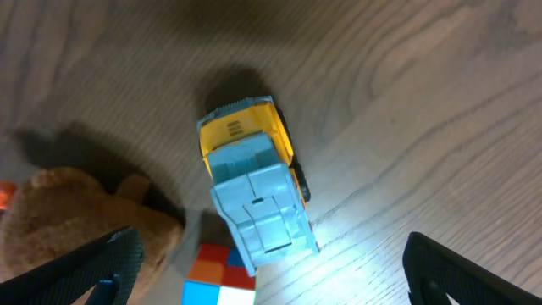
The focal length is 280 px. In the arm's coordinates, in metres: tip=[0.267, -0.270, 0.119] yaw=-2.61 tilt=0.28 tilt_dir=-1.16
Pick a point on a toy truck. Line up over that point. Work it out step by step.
Toy truck: pixel (255, 186)
Spot straight below the gripper: (265, 198)
Offset right in the image ≈ -0.005 m
Offset up in the image ≈ 0.007 m
Image right, in the arm's axes = (cos(yaw), sin(yaw)) = (cos(-2.61), sin(-2.61)) = (-0.862, -0.507)
Image up, in the arm's axes = (-sin(yaw), cos(yaw)) = (0.507, -0.862)
Move = offset right × image right + offset up × image up = -0.005 × (-0.862, -0.507) + 0.007 × (0.507, -0.862) = (0.008, -0.003) m
New position = tip + move = (0.267, -0.270) + (0.008, -0.003) = (0.275, -0.273) m
Distance to move = √(0.008² + (-0.003)²) = 0.009 m
Lined up before the move (within 0.02 m)? 0.009 < 0.02, so yes
